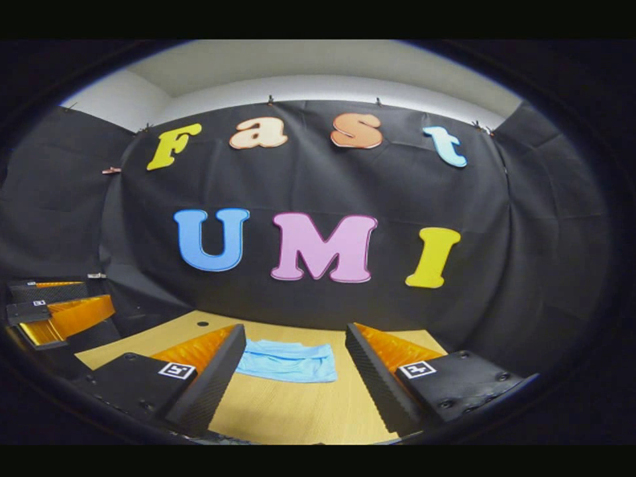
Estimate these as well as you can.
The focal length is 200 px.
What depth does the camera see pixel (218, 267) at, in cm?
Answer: 74.0
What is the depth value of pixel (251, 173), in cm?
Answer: 68.3
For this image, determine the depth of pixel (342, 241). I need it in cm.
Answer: 71.6
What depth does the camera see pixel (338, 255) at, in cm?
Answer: 72.5
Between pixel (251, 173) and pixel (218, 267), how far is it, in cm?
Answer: 44.7
